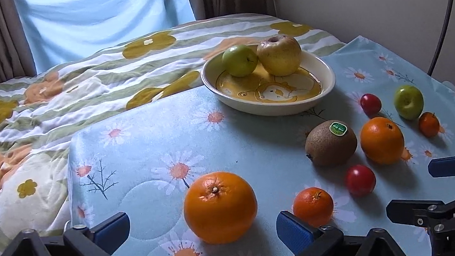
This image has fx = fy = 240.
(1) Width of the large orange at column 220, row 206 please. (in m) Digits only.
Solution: 0.058
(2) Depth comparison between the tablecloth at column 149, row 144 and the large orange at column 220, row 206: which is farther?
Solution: tablecloth
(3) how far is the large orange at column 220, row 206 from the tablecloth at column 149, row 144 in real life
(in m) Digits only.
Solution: 0.161
